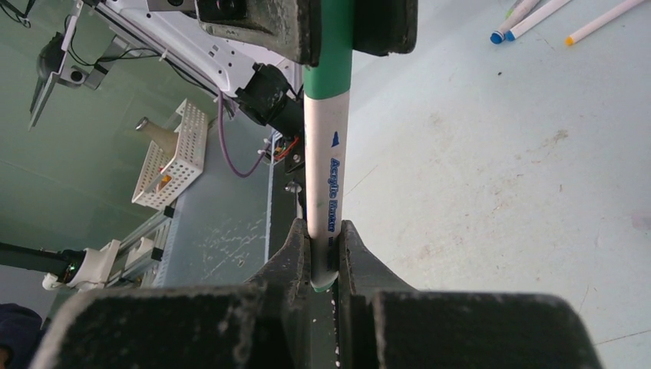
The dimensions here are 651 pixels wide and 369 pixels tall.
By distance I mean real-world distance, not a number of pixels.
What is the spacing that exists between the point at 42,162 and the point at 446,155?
5.682ft

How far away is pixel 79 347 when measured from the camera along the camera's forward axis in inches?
1.23

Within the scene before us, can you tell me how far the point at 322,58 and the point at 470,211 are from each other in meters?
0.31

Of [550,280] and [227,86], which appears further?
[227,86]

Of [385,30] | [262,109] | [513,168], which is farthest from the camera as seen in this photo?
[262,109]

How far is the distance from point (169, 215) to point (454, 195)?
2.464 ft

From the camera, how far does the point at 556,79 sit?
341 mm

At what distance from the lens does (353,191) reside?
0.47 m

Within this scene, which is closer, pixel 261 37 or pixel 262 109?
pixel 261 37

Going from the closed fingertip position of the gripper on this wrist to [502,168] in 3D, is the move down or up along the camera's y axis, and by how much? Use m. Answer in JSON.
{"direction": "up", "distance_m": 0.034}

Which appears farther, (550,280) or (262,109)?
(262,109)

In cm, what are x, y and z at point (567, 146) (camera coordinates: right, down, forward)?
(22.2, -3.6, 30.3)

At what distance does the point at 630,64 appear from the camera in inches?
11.79

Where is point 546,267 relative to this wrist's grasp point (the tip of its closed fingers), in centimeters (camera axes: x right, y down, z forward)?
(18.2, 5.0, 12.2)

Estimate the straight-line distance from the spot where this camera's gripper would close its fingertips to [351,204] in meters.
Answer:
0.31

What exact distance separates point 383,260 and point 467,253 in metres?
0.10

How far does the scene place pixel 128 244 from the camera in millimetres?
970

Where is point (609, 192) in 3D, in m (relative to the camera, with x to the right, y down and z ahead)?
(0.229, 0.006, 0.266)

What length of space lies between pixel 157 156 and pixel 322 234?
1033mm

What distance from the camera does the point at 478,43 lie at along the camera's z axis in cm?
43.6

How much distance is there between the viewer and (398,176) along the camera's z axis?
0.42m

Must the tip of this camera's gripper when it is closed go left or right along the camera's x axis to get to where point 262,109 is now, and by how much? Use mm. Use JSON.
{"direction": "left", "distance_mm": 105}

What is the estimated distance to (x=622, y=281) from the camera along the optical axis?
23.7cm

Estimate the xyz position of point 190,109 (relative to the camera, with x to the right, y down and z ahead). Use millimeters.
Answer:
(-414, -226, 985)

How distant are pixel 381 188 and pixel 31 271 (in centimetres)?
114.8

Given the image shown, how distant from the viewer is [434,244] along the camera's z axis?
1.141 ft

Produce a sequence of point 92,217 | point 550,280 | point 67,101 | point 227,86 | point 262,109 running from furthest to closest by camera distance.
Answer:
point 92,217 > point 67,101 > point 262,109 > point 227,86 > point 550,280
